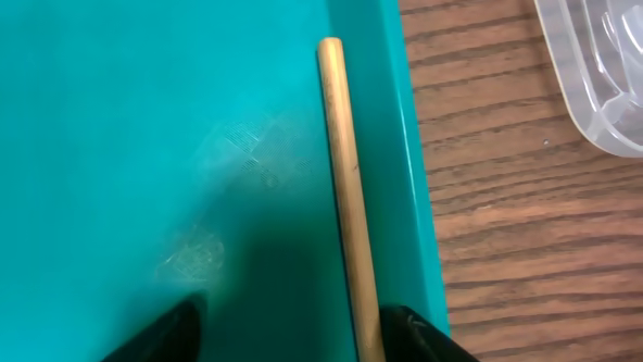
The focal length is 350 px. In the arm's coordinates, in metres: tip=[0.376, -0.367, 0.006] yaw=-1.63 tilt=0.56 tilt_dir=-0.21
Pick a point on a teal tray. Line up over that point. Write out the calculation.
Teal tray: at (111, 129)
Spot straight below the gripper: (290, 314)
Gap right in the picture ~ -0.053 m
Gap up in the picture ~ 0.054 m
Picture right, in the arm's axes = (cos(yaw), sin(yaw)) = (cos(-1.63), sin(-1.63)) = (-0.059, -0.998)
Picture up, in the arm's axes = (-sin(yaw), cos(yaw)) = (0.998, -0.059)
Move = gap right * picture right + gap up * picture up = -0.053 * (-0.059, -0.998) + 0.054 * (0.998, -0.059) = (0.057, 0.050) m
Target = tip + move = (0.376, -0.367) + (0.057, 0.050) = (0.433, -0.317) m
Distance to move = sqrt(0.057**2 + 0.050**2) = 0.076 m
Lined up to begin with (within 0.02 m)? 0.076 >= 0.02, so no
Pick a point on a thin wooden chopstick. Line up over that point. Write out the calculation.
Thin wooden chopstick: at (344, 186)
Spot straight below the gripper: (290, 314)
Gap right in the picture ~ 0.015 m
Gap up in the picture ~ 0.038 m
Picture right, in the arm's axes = (cos(yaw), sin(yaw)) = (cos(-1.63), sin(-1.63)) = (-0.059, -0.998)
Picture up, in the arm's axes = (-sin(yaw), cos(yaw)) = (0.998, -0.059)
Move = gap right * picture right + gap up * picture up = 0.015 * (-0.059, -0.998) + 0.038 * (0.998, -0.059) = (0.037, -0.017) m
Target = tip + move = (0.376, -0.367) + (0.037, -0.017) = (0.413, -0.384) m
Distance to move = sqrt(0.037**2 + (-0.017)**2) = 0.041 m
Lined up to begin with (within 0.02 m)? 0.041 >= 0.02, so no
